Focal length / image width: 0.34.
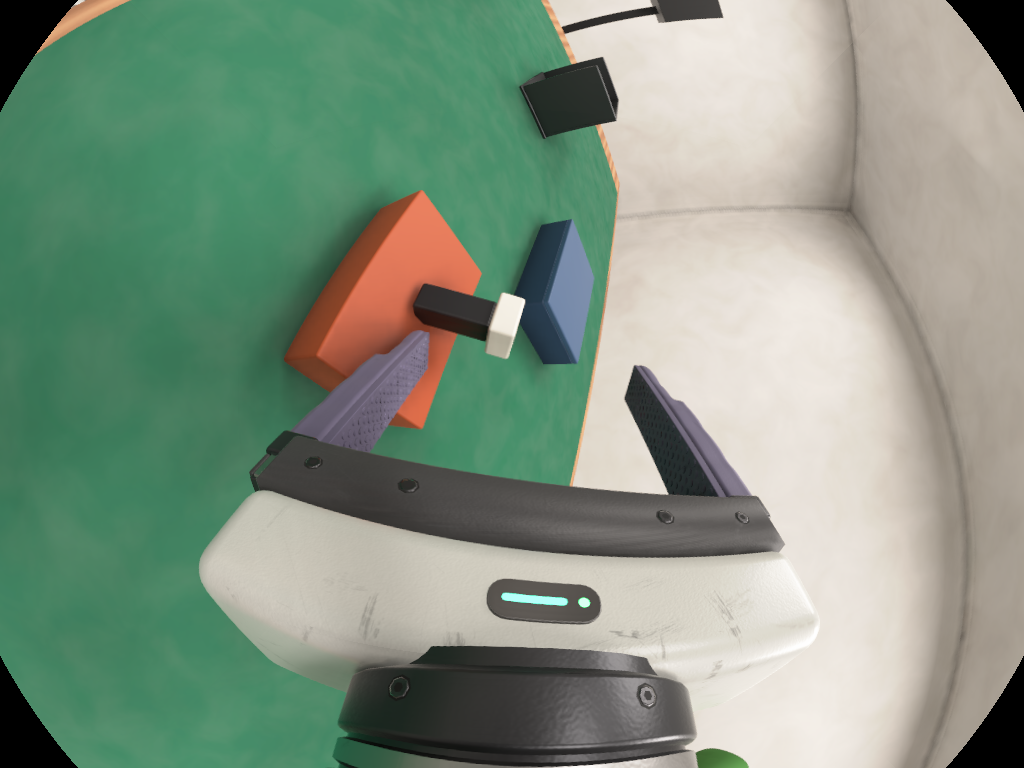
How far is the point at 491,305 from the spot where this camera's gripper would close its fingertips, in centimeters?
4.5

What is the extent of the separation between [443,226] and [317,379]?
5.45 inches

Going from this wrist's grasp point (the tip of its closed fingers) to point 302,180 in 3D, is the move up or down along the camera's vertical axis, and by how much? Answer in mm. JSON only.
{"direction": "up", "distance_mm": 121}

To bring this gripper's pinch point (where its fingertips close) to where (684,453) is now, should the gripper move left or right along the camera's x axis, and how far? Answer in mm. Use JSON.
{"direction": "right", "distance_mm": 57}

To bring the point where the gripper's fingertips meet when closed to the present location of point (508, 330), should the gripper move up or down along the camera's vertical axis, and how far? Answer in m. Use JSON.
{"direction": "up", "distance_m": 0.020}

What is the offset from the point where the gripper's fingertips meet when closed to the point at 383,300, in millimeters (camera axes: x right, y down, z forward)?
(-85, -38, -18)

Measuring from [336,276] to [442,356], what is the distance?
3.57 inches

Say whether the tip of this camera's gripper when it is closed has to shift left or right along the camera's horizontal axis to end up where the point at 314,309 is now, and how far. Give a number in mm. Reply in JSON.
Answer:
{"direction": "left", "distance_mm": 131}

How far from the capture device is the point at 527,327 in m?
0.433

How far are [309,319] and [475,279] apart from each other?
0.445 feet

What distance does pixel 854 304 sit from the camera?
1.666 metres

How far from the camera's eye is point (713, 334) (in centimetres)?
212.4

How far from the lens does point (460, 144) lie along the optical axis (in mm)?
314

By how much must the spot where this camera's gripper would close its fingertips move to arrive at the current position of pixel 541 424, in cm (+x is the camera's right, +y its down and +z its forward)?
(3.1, 6.8, 28.5)

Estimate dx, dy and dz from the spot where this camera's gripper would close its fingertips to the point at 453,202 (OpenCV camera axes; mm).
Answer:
(-69, -169, 103)

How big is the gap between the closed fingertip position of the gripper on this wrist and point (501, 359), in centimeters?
19.0

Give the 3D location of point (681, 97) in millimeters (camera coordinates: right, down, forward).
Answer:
(1431, -2419, 1999)

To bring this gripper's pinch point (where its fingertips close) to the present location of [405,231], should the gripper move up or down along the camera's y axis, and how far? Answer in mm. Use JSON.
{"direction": "up", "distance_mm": 86}

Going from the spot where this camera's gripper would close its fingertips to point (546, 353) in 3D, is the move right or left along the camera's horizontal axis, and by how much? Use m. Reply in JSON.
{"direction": "right", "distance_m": 0.036}

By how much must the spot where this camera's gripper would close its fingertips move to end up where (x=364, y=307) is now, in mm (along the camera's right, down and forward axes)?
(-92, -31, -30)
